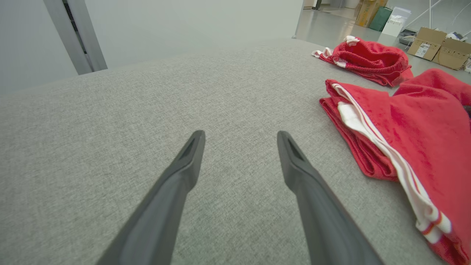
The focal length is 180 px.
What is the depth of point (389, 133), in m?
0.183
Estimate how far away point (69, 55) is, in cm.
44.8
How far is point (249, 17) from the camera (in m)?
0.753
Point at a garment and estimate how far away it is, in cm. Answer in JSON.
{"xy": [376, 61], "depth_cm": 30.1}
